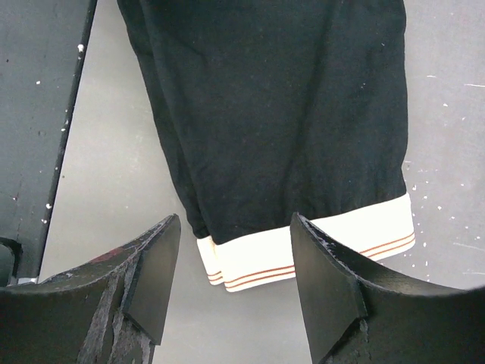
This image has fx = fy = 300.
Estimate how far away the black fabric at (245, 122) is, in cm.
19.6
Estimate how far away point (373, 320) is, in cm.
6.0
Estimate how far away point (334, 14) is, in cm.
19.3
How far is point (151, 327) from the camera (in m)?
0.10
